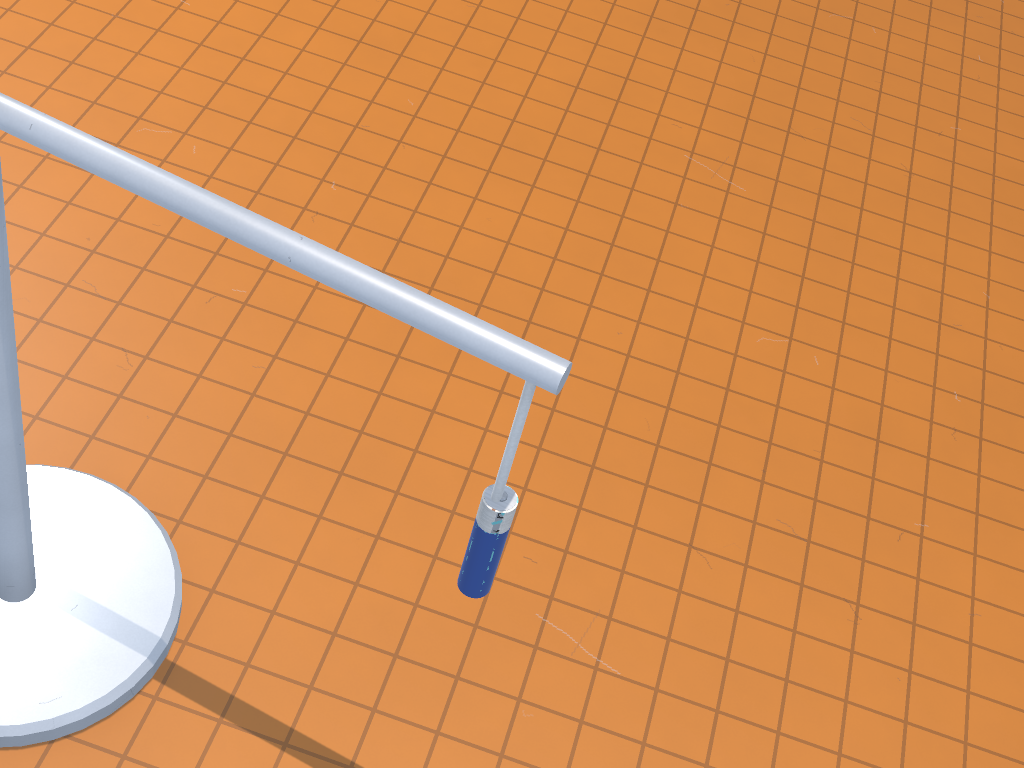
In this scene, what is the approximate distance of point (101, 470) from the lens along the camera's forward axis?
0.632m

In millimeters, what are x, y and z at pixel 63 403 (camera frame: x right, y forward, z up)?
(-207, 653, -9)

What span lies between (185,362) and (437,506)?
0.471 feet

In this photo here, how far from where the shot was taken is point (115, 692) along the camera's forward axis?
547mm

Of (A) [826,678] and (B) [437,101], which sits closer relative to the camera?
(A) [826,678]

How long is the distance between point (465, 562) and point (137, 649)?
0.198 metres

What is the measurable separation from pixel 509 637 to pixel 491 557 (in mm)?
207

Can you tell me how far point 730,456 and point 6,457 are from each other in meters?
0.359

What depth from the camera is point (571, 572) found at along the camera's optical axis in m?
0.645

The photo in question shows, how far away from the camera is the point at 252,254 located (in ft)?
2.441

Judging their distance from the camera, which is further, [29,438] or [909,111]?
[909,111]

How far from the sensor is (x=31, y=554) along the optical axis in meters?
0.551

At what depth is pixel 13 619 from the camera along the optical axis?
0.559 metres

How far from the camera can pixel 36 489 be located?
602 millimetres

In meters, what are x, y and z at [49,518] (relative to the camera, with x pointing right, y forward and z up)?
(-0.194, 0.593, -0.056)

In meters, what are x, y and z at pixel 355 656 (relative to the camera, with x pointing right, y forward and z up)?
(-0.066, 0.594, -0.114)

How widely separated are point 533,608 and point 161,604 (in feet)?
0.528

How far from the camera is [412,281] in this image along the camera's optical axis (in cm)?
75.4

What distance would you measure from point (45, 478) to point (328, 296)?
0.186 m

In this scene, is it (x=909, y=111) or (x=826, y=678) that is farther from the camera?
(x=909, y=111)

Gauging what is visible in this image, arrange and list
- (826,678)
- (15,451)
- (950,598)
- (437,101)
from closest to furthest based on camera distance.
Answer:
1. (15,451)
2. (826,678)
3. (950,598)
4. (437,101)

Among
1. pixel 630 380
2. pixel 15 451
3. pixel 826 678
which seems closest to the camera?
pixel 15 451

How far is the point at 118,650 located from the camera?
558 millimetres
